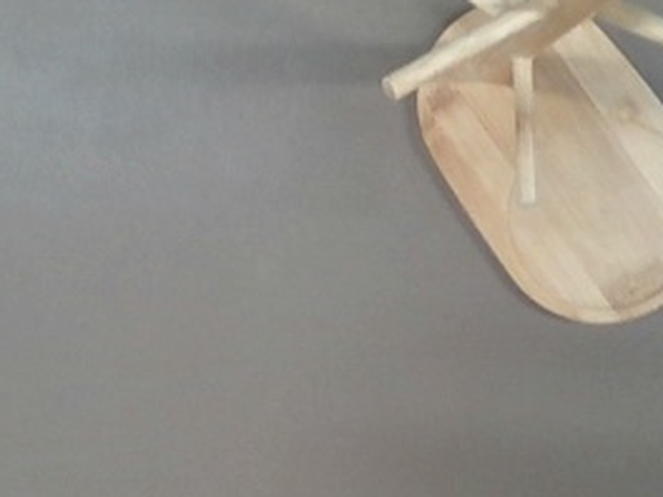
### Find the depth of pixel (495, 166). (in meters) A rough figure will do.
0.61 meters

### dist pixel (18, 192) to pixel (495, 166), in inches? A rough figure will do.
12 inches

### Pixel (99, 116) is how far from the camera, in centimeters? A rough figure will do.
63 centimeters

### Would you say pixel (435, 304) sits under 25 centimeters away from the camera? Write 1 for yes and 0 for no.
0

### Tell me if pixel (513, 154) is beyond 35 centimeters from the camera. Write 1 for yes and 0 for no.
1

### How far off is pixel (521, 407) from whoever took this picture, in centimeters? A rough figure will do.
63 centimeters

